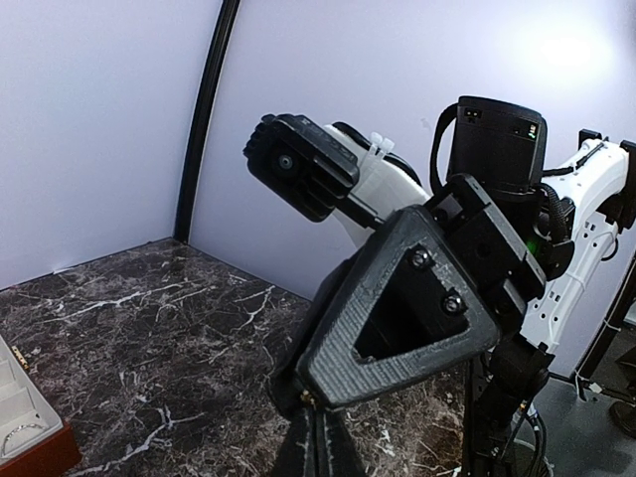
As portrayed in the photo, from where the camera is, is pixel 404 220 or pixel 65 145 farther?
pixel 65 145

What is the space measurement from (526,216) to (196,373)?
40.5 centimetres

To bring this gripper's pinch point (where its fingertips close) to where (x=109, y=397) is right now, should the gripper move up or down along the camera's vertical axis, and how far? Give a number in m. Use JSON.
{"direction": "down", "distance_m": 0.126}

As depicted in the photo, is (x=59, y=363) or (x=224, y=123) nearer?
(x=59, y=363)

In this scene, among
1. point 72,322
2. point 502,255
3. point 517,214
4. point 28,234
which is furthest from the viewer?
point 28,234

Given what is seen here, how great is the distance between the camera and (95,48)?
44.7 cm

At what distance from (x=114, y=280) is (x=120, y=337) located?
0.161 metres

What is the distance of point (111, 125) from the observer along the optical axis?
1.816 feet

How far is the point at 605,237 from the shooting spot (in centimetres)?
31.8

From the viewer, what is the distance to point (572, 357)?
21.80 inches

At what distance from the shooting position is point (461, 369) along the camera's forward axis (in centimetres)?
54.6

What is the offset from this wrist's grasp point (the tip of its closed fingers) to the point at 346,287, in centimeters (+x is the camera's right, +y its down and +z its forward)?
(0.9, -3.9, 1.7)

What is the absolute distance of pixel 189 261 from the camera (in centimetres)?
69.2

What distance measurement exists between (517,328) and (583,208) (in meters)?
0.219

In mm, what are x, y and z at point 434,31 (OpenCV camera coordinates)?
(239, -399, 538)

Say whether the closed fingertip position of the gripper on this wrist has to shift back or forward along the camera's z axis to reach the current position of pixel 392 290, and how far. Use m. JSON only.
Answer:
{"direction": "forward", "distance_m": 0.031}

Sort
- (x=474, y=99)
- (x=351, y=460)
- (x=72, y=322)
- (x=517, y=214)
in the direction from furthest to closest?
(x=72, y=322), (x=517, y=214), (x=474, y=99), (x=351, y=460)

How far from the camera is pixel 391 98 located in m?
0.603

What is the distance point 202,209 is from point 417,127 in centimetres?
54.8

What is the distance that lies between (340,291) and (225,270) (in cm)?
61.9

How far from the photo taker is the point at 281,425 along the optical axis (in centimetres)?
35.9

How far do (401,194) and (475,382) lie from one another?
0.491 m

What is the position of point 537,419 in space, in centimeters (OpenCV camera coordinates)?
(36.5, 28.8, 41.0)

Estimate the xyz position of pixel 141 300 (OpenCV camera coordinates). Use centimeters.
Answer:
(-27.9, 10.0, 51.5)

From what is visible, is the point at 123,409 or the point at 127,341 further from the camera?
the point at 127,341

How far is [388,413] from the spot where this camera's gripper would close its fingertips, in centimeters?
38.4

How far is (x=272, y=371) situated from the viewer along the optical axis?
45.0 centimetres
